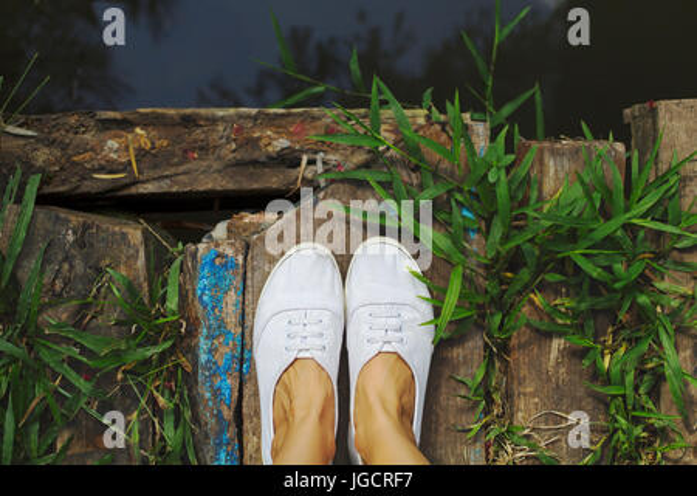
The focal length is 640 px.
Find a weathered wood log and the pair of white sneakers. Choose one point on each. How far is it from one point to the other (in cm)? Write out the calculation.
Weathered wood log: at (552, 355), depth ≈ 66.0 cm
Pair of white sneakers: at (321, 321), depth ≈ 68.3 cm
Offset across the image ≈ 24.0 cm
Depth offset = 68.3 − 66.0 = 2.3 cm
Distance = √(offset across the image² + depth offset²) = √(24.0² + 2.3²) = 24.1 cm
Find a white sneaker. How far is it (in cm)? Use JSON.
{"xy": [387, 318], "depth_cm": 68.5}
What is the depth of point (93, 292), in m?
0.660
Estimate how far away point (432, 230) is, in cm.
65.7
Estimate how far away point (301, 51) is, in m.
0.753
